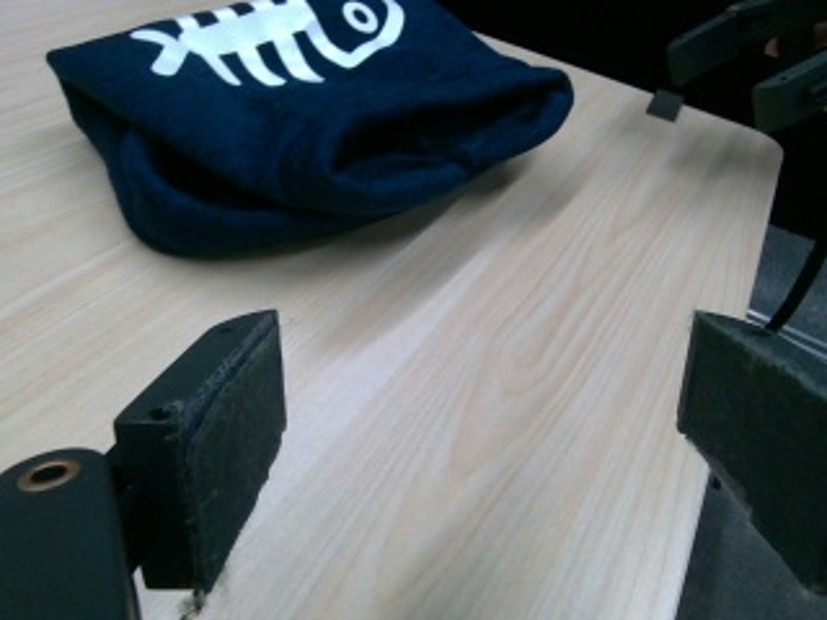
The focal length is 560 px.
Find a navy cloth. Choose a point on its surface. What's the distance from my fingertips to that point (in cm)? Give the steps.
Where the fingertips would meet: pixel (482, 347), depth ≈ 11.4 cm
Navy cloth: pixel (282, 120), depth ≈ 21.5 cm
Ahead = object depth - fingertip depth = 21.5 - 11.4 = 10.1 cm
Right of the fingertips ≈ -6.8 cm
Down from the fingertips ≈ -8.1 cm
Total distance = sqrt(ahead^2 + right^2 + down^2) = sqrt(10.1^2 + (-6.8)^2 + (-8.1)^2) = 14.6 cm
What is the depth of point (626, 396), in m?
0.20
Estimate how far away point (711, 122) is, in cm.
39.0
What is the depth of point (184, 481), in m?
0.07
